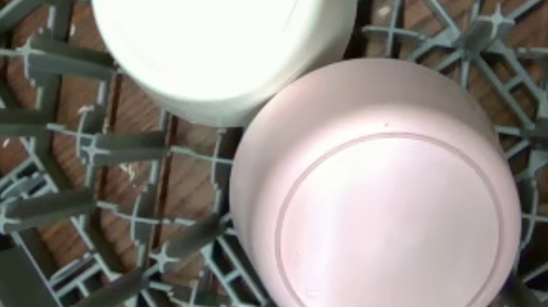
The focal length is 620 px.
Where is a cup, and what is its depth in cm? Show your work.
Pixel: (374, 203)
Endpoints: (255, 266), (497, 145)
Apparent size = sqrt((497 - 255)^2 + (266 - 145)^2) = 271 px
True size ≈ 9.8 cm
Depth = focal length * true size / apparent size = 620 * 9.8 / 271 = 22.4 cm
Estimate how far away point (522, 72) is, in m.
0.291
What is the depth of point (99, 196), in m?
0.350
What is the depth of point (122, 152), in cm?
29.6
